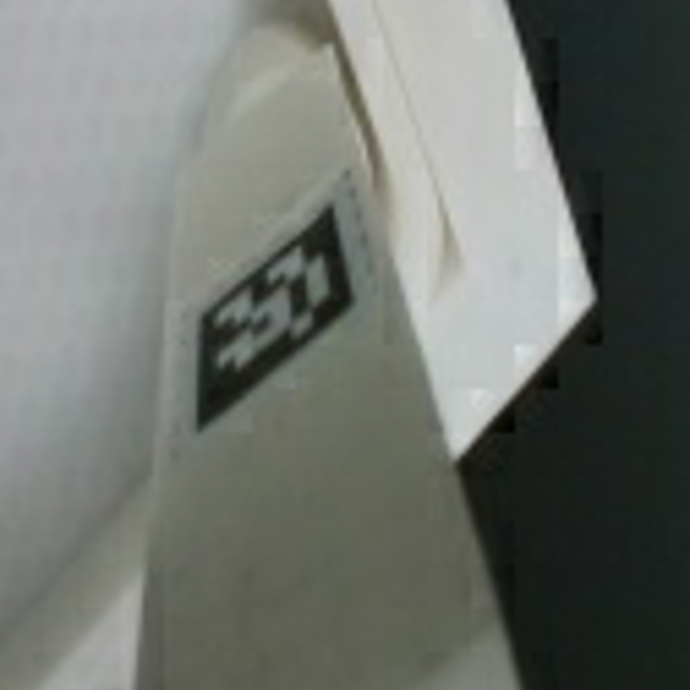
1. Between the spot at pixel (271, 566) and the spot at pixel (336, 205), how much farther out is the latter? Answer in a sentence.
Depth difference is 3.6 cm.
2. Depth of the spot at pixel (594, 221) from the viewer? Tell me briefly.
20.9 cm or so.
3. Give the depth of the spot at pixel (522, 451) relative to the camera. Tell me briefly.
About 22.0 cm.
4. What's the distance to the spot at pixel (52, 314) from the camera position? Tell me briefly.
Somewhere near 19.2 cm.
5. From where this photo was taken, how far away is the spot at pixel (599, 292)? Tell me briefly.
Depth: 21.4 cm.
